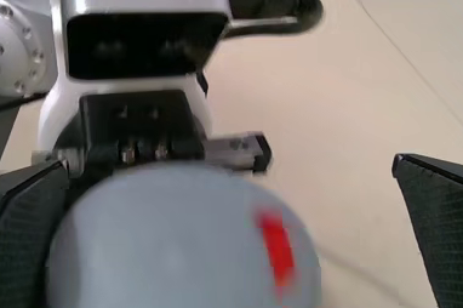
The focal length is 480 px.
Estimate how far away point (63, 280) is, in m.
0.079
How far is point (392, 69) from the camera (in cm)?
48.3
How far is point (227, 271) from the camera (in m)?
0.077
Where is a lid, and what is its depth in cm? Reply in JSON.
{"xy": [169, 287], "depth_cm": 7.5}
